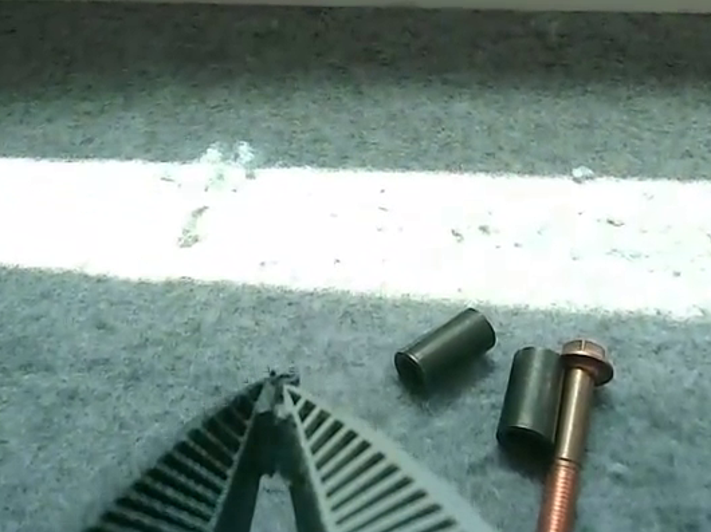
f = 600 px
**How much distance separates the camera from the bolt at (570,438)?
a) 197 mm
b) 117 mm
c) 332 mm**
a

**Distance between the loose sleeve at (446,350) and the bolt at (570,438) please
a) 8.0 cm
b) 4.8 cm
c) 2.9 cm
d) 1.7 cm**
b

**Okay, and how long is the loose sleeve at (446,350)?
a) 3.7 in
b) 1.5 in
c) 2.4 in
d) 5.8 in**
b

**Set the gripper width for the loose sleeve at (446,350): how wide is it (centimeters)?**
1.6 cm

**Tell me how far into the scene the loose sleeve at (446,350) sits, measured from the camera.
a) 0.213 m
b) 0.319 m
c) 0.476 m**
a

